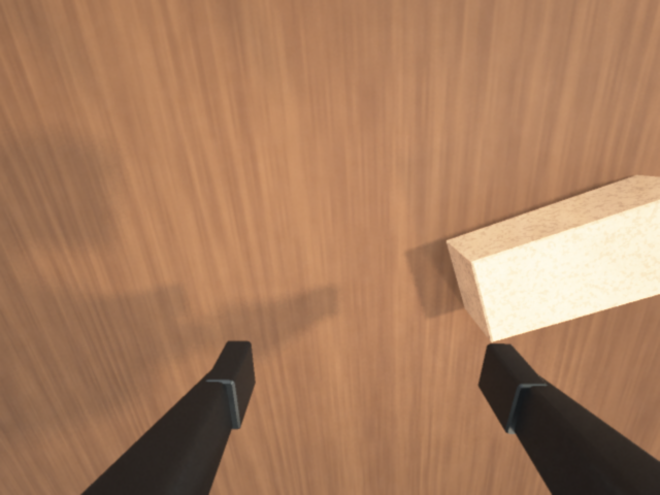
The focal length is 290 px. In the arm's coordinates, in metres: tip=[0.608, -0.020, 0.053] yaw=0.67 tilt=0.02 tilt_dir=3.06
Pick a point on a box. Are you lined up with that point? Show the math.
Box: at (562, 259)
Where the gripper would land: (355, 272)
Error right in the image ≈ 0.080 m
Error up in the image ≈ 0.019 m
Image right, in the arm's axes = (cos(yaw), sin(yaw)) = (cos(0.67), sin(0.67)) = (0.784, 0.621)
Image up, in the arm's axes = (-sin(yaw), cos(yaw)) = (-0.621, 0.784)
Move = error right * image right + error up * image up = 0.080 * (0.784, 0.621) + 0.019 * (-0.621, 0.784) = (0.051, 0.065) m
New position = tip + move = (0.608, -0.020) + (0.051, 0.065) = (0.659, 0.045) m
Distance to move = sqrt(0.051^2 + 0.065^2) = 0.083 m
Lined up (within 0.02 m)? 0.083 >= 0.02, so no
